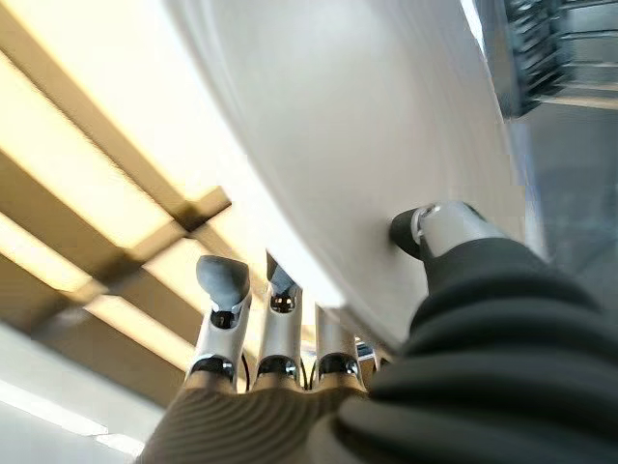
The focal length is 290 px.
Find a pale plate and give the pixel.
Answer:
[356,126]

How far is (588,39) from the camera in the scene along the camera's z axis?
0.285 metres
